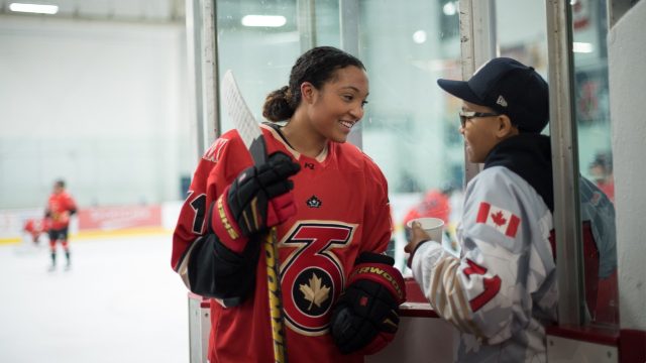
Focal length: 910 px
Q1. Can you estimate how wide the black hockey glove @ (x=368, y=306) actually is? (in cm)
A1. 14.5 cm.

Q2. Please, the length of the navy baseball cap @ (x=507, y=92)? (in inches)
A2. 10.2 in.

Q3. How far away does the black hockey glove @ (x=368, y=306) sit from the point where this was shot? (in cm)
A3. 216.9 cm.

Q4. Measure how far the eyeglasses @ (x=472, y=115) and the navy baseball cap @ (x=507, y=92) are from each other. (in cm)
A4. 9.8 cm.

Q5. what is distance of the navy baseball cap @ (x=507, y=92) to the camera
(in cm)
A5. 207.1 cm.

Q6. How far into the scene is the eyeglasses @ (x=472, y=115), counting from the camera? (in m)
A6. 2.120 m.

